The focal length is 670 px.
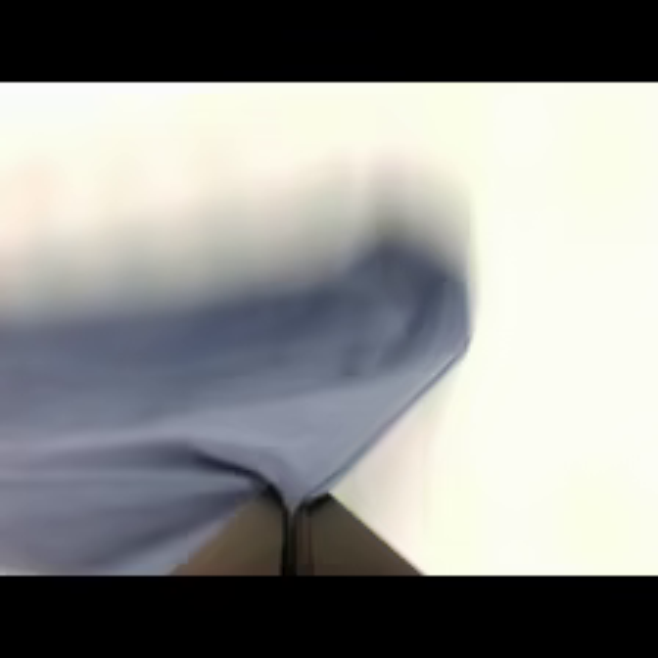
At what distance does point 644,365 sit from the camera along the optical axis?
1.203 ft

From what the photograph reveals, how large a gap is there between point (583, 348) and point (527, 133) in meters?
0.124

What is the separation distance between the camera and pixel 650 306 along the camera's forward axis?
364 mm

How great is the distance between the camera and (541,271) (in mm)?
383

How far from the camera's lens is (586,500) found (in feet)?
1.245

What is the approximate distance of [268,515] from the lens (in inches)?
6.50

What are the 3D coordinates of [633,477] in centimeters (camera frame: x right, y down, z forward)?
(19.0, 6.1, 36.9)

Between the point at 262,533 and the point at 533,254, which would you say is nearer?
the point at 262,533

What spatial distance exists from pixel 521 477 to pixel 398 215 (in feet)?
0.559

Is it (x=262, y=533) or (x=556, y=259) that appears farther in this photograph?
(x=556, y=259)

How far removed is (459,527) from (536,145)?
0.738ft

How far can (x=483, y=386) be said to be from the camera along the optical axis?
0.400 m

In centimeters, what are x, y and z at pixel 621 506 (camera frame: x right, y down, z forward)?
(18.5, 7.8, 37.2)

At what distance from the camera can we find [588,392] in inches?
14.90

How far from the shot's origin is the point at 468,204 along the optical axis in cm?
39.0

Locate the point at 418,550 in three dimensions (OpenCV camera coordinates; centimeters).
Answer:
(8.2, 11.4, 41.5)

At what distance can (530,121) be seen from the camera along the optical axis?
14.73 inches

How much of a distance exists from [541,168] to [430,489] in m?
0.196

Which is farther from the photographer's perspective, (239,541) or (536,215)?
(536,215)

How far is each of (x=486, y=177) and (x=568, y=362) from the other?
4.54 inches

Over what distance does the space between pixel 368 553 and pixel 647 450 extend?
11.31 inches
